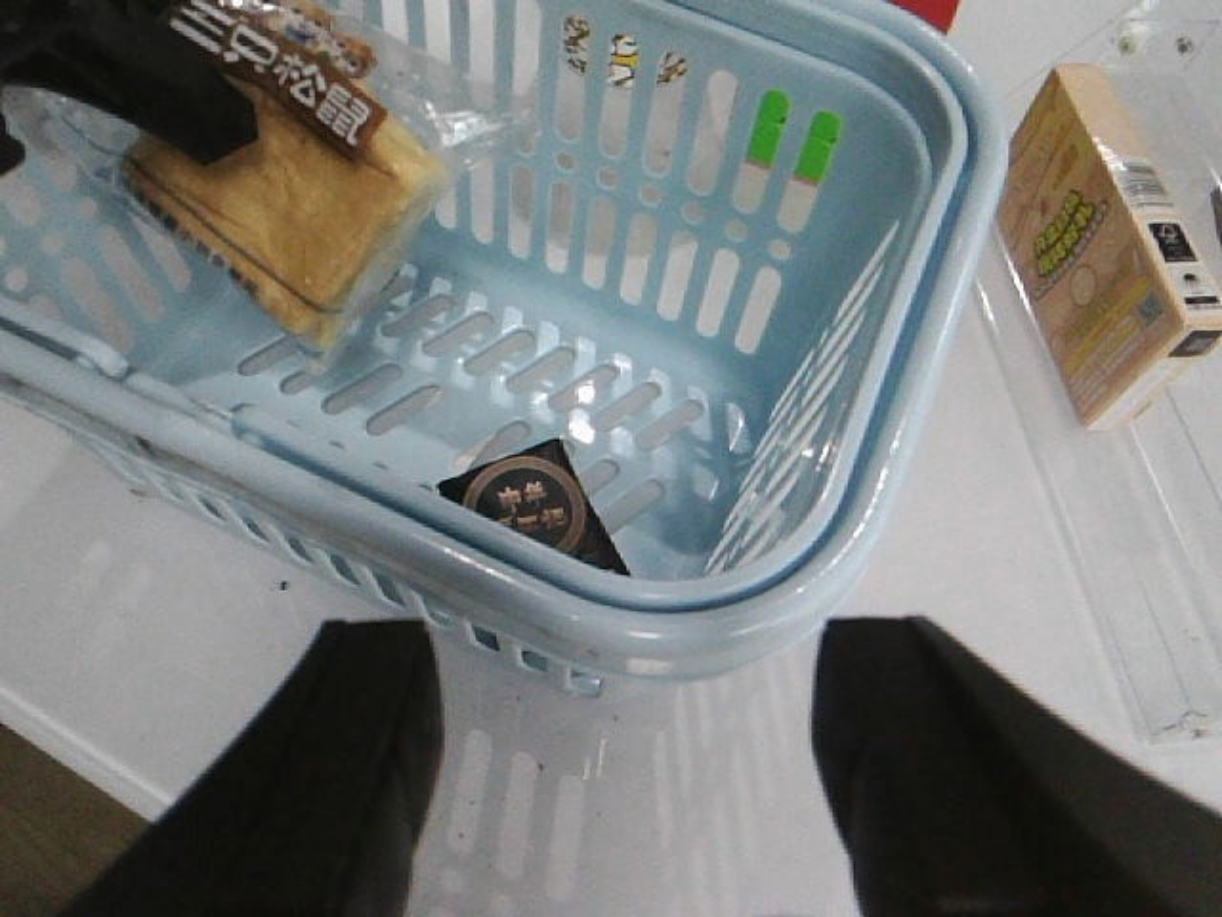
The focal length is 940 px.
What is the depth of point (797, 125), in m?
0.33
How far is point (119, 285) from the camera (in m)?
0.38
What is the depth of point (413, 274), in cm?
45.6
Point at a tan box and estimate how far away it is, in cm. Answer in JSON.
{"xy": [1117, 285], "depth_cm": 41.1}
